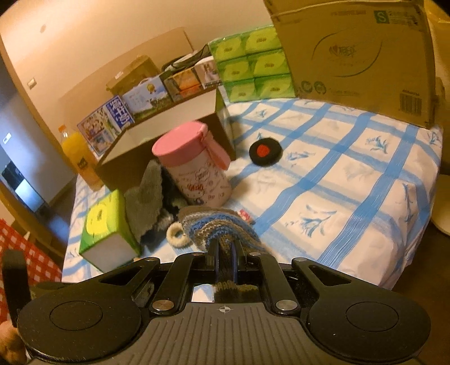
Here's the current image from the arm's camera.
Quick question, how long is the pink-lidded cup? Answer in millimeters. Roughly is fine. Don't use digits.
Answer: one hundred fifty-six millimetres
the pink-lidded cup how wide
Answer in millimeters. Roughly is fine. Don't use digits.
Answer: ninety-three millimetres
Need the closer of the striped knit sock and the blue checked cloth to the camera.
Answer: the striped knit sock
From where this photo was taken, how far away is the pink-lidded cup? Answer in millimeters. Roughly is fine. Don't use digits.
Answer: three hundred nine millimetres
